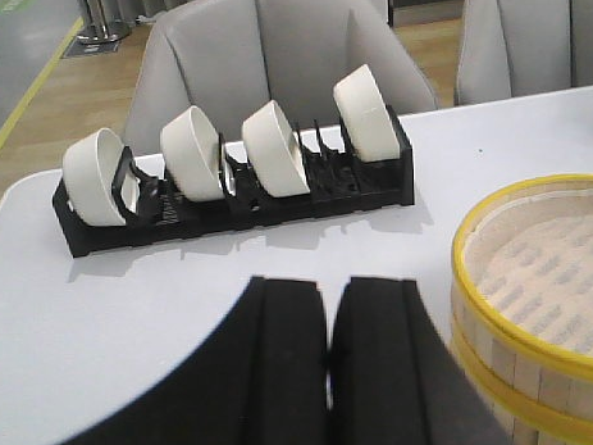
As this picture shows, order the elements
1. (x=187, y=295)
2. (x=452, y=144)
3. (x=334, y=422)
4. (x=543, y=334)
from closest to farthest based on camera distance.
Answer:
(x=334, y=422)
(x=543, y=334)
(x=187, y=295)
(x=452, y=144)

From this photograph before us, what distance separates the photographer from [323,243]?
2.316ft

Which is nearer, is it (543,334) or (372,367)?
(372,367)

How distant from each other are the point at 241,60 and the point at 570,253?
0.674 m

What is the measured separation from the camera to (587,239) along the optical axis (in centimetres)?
51.0

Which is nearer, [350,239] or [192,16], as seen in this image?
[350,239]

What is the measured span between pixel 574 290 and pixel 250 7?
73.7cm

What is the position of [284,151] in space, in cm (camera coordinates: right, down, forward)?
(-1.3, -7.7, 68.4)

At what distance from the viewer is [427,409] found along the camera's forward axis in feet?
0.257

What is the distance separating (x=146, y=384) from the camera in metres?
0.577

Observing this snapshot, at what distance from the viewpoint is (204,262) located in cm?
70.6

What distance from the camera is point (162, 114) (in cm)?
96.0

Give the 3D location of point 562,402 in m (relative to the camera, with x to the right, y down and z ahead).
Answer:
(0.168, 0.113, 0.399)

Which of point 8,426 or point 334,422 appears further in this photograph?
point 8,426

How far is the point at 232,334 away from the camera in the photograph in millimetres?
92

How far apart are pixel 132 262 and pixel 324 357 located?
65.9cm

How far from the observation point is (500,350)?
16.44 inches

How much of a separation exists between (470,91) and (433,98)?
2.99 inches

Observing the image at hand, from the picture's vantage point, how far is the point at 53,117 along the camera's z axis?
317.7 cm

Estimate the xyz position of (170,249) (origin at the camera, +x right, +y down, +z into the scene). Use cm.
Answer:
(-14.3, 3.0, 73.3)

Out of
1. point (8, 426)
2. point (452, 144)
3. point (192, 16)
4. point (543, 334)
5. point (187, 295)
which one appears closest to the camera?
point (543, 334)

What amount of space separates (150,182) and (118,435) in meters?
0.756

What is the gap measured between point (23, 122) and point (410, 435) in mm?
3407
